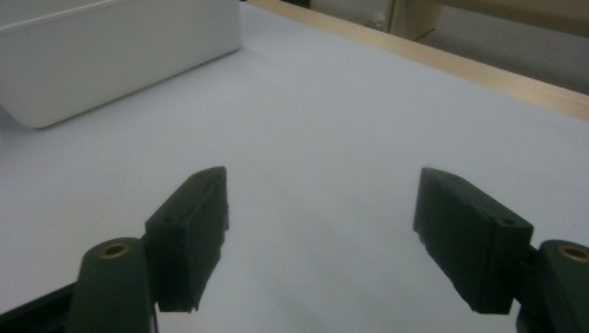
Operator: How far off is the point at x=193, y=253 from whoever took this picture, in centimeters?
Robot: 7.1 cm
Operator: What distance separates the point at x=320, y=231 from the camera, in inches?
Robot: 8.1 in
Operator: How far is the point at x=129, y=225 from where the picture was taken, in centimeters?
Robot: 21.6 cm
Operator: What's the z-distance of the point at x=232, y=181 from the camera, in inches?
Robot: 9.5 in
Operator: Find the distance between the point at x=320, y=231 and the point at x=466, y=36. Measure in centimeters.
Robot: 225.0 cm
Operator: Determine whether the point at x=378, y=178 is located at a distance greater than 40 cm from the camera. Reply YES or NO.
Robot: NO
